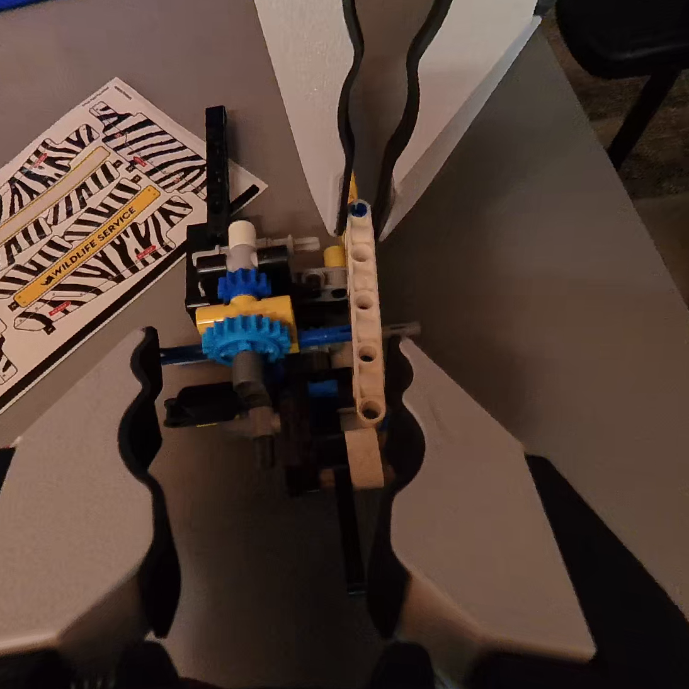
### Determine the distance from point column 384, row 606 to point column 541, row 202. In millimeters, please.
That's roughly 180 mm.

### What's the distance from my viewpoint to point column 541, row 202? In millimeters, please.
Point column 541, row 202 sits about 214 mm away.

### From the camera's viewpoint, is point column 123, row 148 closer in than point column 417, row 284? True or false?
False.

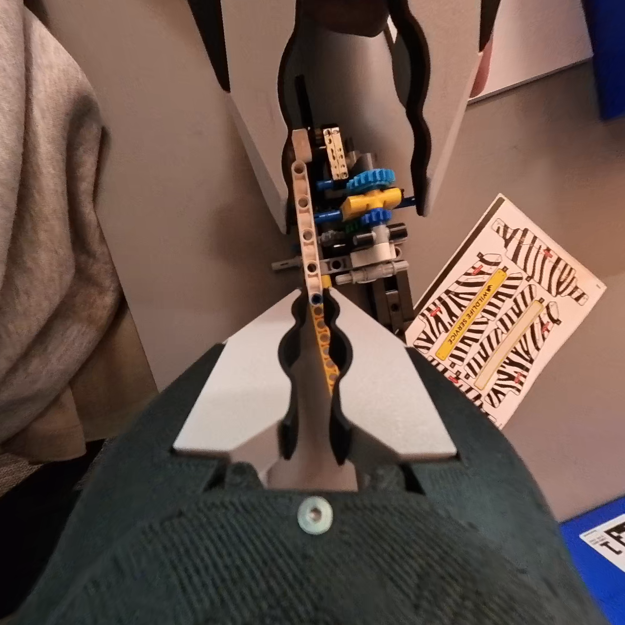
### Determine the distance from point column 84, row 307 to point column 481, row 154. In millimeters, please.
That's roughly 280 mm.

### What's the distance from my viewpoint to point column 481, row 154? In millimeters, please.
Point column 481, row 154 sits about 191 mm away.

### From the camera's viewpoint, is point column 477, row 22 closer in than point column 16, row 336? True or false?
True.

